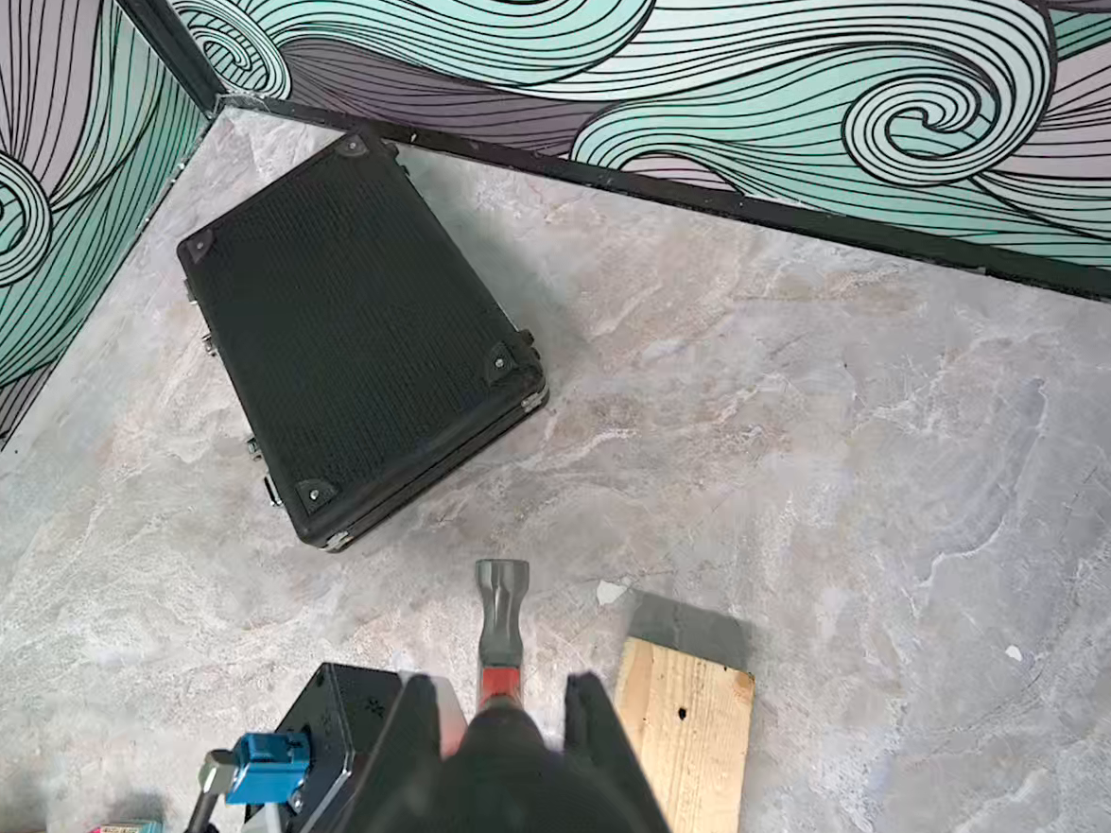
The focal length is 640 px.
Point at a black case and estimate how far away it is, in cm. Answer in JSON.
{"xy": [384, 368], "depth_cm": 48.9}
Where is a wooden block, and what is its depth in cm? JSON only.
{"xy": [680, 699], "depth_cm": 37.9}
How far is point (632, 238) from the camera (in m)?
0.566
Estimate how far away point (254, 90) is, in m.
0.750
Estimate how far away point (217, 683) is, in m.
0.474
